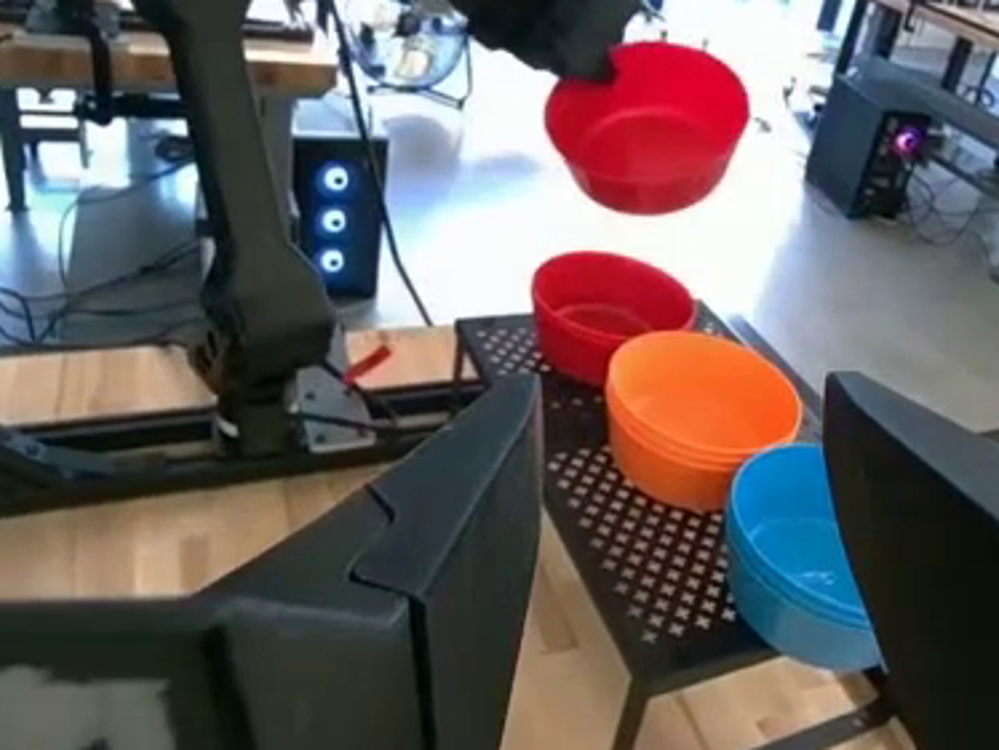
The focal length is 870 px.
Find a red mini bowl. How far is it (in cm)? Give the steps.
Pixel: (645, 129)
Edges: (572, 175), (735, 78)
Span in pixels = sqrt((735 - 572)^2 + (175 - 78)^2) = 190 px
Real span: about 10.2 cm
Depth = focal length * real span / span in pixels = 870 * 10.2 / 190 = 46.7 cm
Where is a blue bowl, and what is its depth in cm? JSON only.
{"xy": [781, 521], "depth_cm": 49.2}
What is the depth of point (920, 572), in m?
0.082
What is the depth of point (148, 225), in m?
2.487
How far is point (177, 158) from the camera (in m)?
2.876
